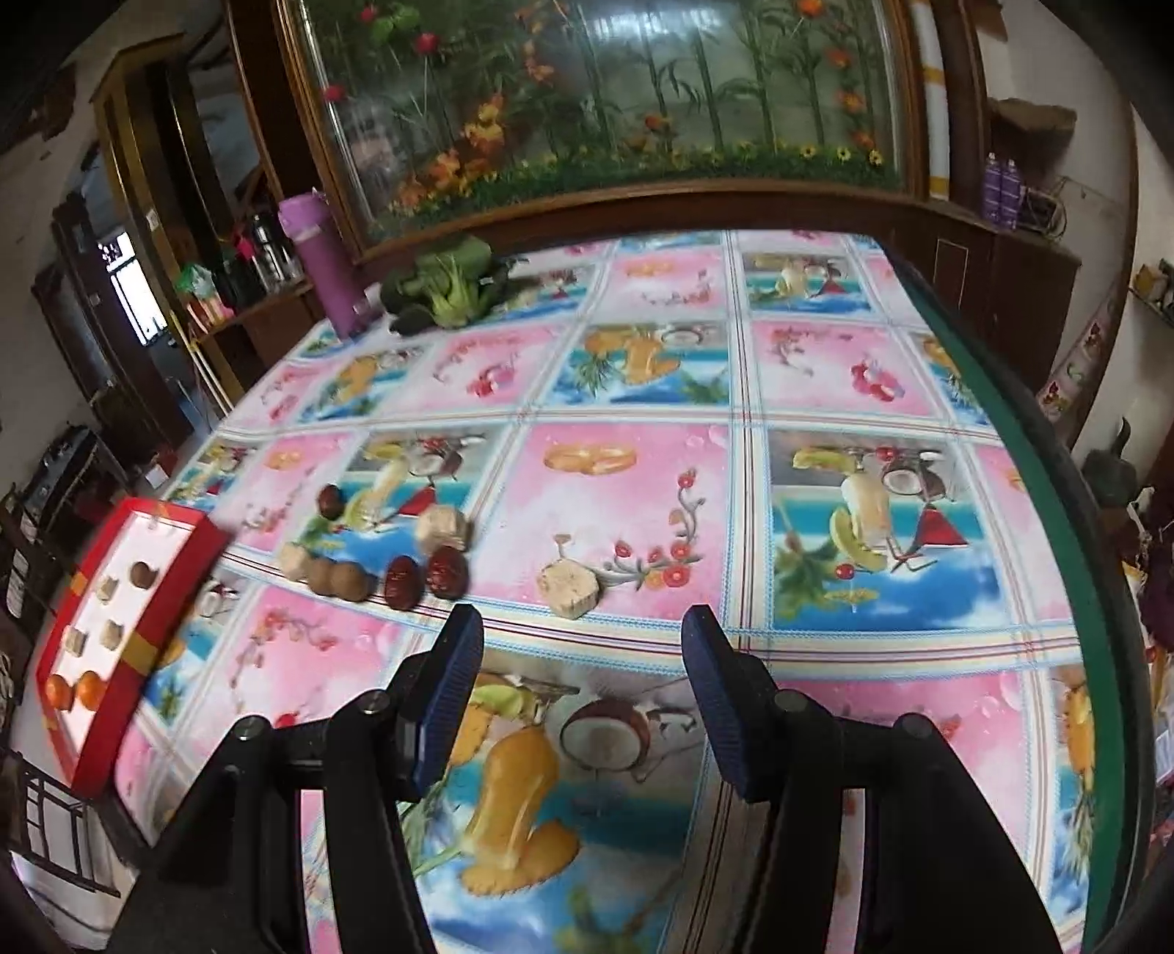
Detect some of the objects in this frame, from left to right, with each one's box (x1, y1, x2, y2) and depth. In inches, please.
- silver thermos: [250, 211, 305, 294], 53.1 in
- beige round slice: [277, 542, 313, 582], 9.1 in
- purple thermos bottle: [279, 189, 376, 340], 16.1 in
- beige round slice: [415, 504, 469, 556], 8.4 in
- beige round slice: [536, 558, 599, 619], 7.3 in

